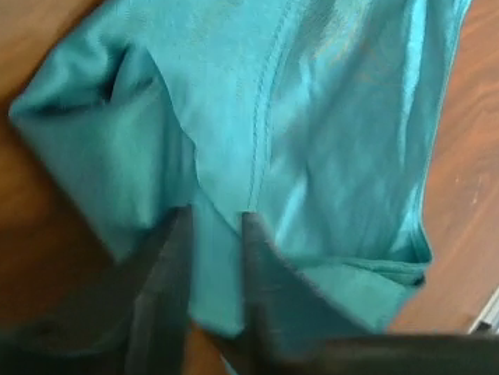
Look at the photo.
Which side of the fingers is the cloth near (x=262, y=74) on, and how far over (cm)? right by 1.4
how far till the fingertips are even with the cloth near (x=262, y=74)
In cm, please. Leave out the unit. 5.3
